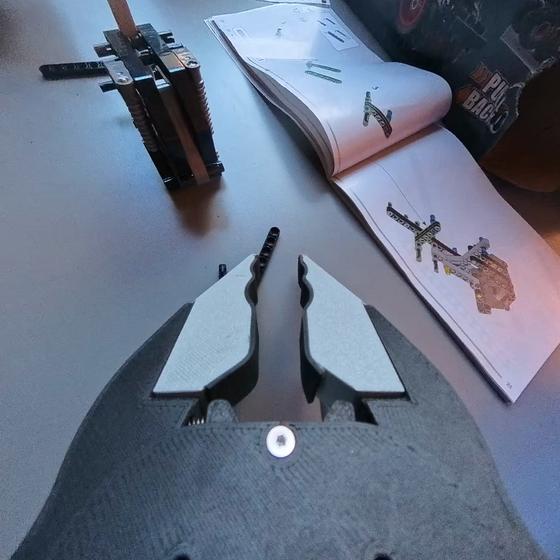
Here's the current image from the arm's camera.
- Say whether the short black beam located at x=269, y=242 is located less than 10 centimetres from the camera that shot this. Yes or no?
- No
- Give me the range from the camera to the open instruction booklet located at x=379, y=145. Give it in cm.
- Approximately 18.1 centimetres.
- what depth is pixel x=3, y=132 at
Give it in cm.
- About 15.7 centimetres.
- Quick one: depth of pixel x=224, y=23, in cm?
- Roughly 21.1 centimetres.
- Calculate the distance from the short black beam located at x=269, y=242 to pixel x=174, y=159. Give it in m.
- 0.072 metres or so.
